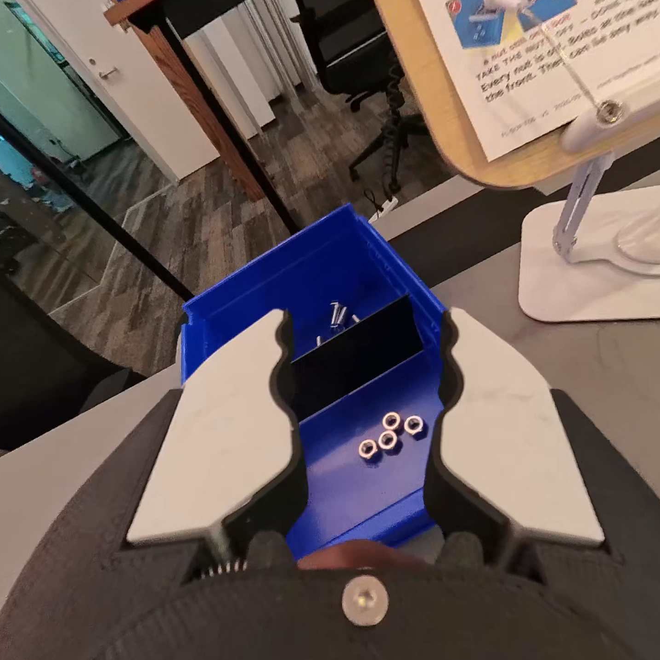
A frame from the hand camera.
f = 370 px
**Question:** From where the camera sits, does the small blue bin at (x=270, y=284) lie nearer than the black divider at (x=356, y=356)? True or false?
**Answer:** False

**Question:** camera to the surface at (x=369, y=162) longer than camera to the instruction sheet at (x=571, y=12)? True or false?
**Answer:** True

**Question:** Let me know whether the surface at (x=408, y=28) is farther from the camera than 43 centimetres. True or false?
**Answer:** False

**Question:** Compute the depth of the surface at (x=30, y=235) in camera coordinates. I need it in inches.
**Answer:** From the viewpoint of this photo, the surface at (x=30, y=235) is 178.6 inches away.

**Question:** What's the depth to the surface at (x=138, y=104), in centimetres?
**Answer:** Along the camera's viewing axis, the surface at (x=138, y=104) is 347.7 centimetres out.

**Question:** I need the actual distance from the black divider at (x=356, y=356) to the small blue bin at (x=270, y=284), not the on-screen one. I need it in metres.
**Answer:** The 3D distance between the black divider at (x=356, y=356) and the small blue bin at (x=270, y=284) comes to 0.148 metres.

